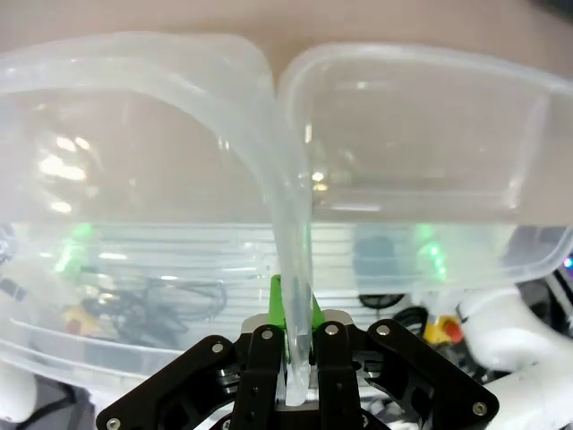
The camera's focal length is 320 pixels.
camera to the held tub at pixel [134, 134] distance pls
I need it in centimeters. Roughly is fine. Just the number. 30
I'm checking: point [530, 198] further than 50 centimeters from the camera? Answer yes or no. No
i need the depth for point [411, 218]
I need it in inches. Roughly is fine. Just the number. 14
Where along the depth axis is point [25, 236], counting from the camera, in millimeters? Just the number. 363
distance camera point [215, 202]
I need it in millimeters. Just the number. 344
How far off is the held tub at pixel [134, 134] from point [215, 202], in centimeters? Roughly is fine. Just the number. 11
